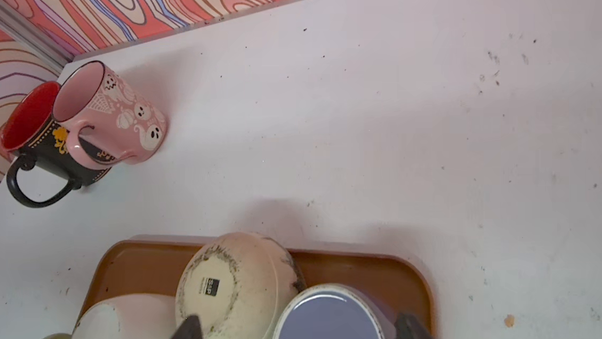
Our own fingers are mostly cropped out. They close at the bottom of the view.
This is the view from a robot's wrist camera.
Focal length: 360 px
**Question:** How far off are the gripper fingertips from the cream mug located at column 244, row 289? Reply in plain English.
**Answer:** 7.1 in, roughly.

